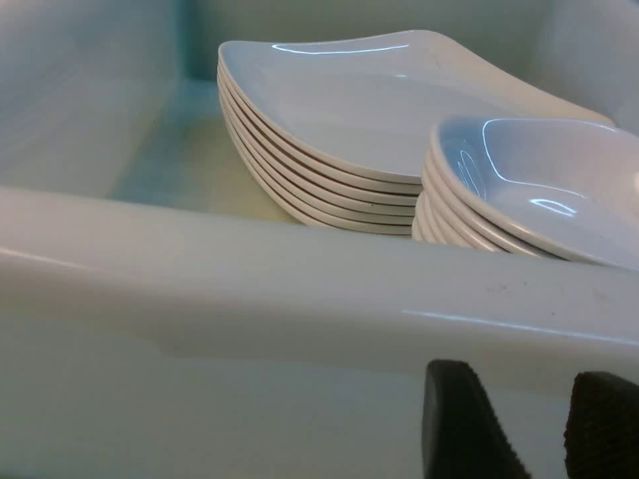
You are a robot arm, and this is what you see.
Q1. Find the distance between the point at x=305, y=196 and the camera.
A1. Around 354 mm.

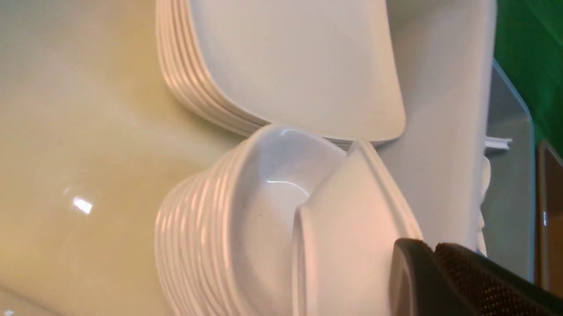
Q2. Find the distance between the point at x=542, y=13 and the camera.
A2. Around 477 mm.

